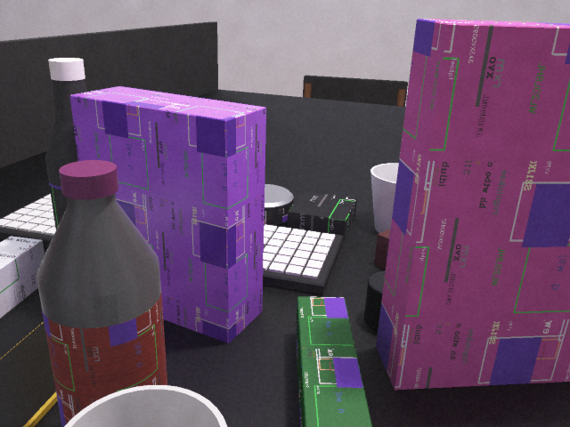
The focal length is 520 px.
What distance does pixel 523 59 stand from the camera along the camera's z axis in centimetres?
33.1

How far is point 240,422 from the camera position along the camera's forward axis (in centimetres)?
39.0

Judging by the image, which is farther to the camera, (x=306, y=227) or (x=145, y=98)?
(x=306, y=227)

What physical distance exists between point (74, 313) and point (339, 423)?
0.586ft

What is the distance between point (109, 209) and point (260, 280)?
0.236 metres

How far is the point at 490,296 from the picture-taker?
0.400m

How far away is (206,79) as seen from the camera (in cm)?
160.1

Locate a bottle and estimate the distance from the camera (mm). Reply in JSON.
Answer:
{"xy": [100, 294], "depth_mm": 284}

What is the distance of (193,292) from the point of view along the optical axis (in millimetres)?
474

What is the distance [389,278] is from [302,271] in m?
0.155

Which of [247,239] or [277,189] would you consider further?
[277,189]

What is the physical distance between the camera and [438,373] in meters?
0.425

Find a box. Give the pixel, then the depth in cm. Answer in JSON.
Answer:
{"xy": [322, 213], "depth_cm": 69.0}

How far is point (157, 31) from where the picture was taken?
4.277ft

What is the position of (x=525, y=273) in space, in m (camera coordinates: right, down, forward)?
(0.182, 0.045, 0.395)

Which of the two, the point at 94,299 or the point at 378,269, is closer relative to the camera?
the point at 94,299

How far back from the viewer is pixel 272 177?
0.906 m

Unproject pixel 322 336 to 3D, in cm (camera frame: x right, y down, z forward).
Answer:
(3.1, 10.0, 42.4)

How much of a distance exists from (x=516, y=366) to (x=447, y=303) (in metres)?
0.094
